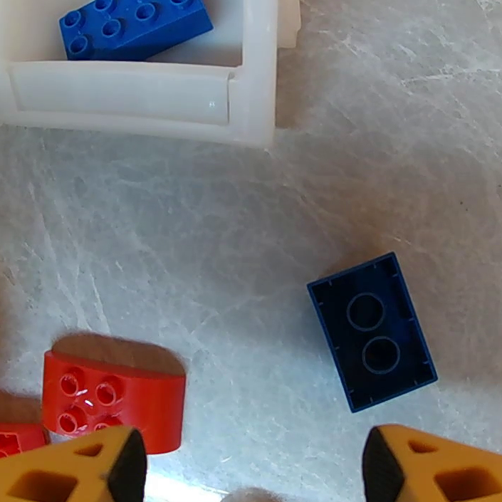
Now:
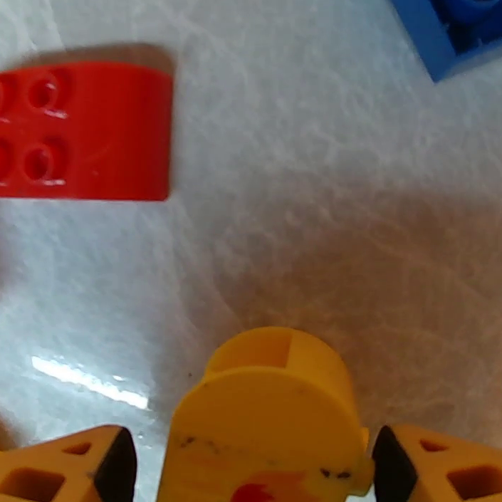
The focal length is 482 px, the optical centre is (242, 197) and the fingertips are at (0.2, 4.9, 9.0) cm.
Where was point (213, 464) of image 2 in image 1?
out of view
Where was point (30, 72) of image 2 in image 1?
[97, 375]
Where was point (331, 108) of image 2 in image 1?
[283, 409]
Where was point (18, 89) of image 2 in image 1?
[89, 385]
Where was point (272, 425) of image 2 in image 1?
out of view
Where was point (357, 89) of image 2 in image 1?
[301, 398]
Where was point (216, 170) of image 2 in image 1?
[211, 435]
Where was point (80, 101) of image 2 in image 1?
[129, 402]
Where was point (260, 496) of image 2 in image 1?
out of view
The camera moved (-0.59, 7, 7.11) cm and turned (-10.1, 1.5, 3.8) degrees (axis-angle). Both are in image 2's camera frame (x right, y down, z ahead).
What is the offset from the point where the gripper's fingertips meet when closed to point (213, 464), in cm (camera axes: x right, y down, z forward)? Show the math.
In image 1: out of view, so can't triangulate
Estimated depth ≈ 8.1 cm
Right of the camera ≈ -0.6 cm
Down from the camera ≈ 5.1 cm
Offset = (right, down, depth) - fingertips = (-0.6, 5.1, 8.1) - (0.2, 4.9, 9.0) = (-0.8, 0.2, -0.9) cm
Would the fingertips close on that exact spot? yes
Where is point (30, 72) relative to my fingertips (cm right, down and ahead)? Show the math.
In image 1: (97, 375)
Lens distortion: too large to triangulate
Estimated depth ≈ 10.2 cm
Right of the camera ≈ -5.0 cm
Down from the camera ≈ -3.0 cm
Offset = (right, down, depth) - fingertips = (-5.0, -3.0, 10.2) - (0.2, 4.9, 9.0) = (-5.2, -7.9, 1.2) cm
Would the fingertips close on that exact spot? no
